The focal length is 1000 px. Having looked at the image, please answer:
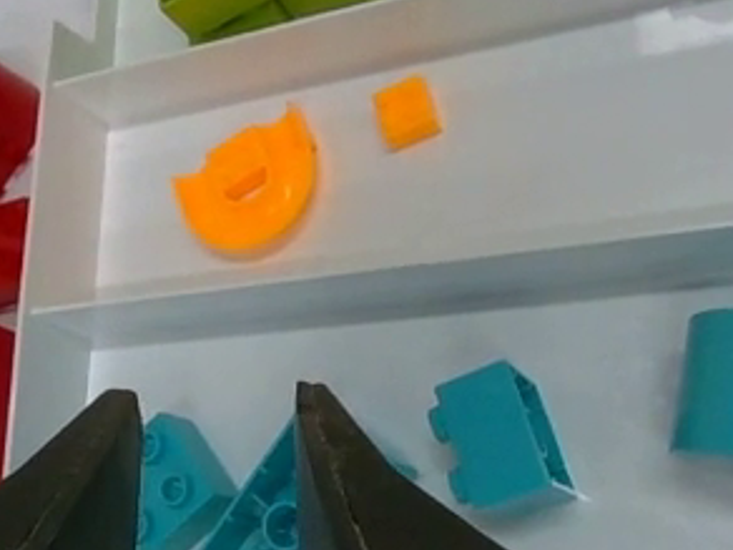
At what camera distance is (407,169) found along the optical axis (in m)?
0.30

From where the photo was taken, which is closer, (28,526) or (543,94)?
(28,526)

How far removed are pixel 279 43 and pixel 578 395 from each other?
0.14m

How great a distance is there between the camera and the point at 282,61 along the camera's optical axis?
311mm

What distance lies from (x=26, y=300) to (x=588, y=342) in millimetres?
166

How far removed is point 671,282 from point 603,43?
2.90 inches

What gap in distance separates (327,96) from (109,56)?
0.09 metres

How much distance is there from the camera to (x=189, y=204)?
1.040ft

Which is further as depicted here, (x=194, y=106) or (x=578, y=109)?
(x=194, y=106)

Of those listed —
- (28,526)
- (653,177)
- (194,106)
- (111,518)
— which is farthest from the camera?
(194,106)

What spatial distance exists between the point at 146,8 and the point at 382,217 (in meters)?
0.13

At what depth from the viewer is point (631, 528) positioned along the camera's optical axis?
9.84 inches

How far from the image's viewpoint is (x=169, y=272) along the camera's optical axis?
0.32 meters

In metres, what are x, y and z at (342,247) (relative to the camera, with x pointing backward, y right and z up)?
(-0.302, -0.008, 0.008)

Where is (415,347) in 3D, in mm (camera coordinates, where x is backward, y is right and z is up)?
(-284, 13, -21)

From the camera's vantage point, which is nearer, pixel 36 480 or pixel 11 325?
pixel 36 480

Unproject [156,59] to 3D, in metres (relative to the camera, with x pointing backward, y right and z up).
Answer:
(-0.312, -0.067, 0.069)

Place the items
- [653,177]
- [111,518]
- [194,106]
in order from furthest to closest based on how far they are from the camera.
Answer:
[194,106] > [653,177] > [111,518]

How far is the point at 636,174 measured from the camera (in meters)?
0.28

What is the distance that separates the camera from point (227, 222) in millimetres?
310

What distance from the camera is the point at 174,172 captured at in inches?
13.14

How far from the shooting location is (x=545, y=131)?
289 millimetres

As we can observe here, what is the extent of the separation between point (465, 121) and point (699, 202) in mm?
70
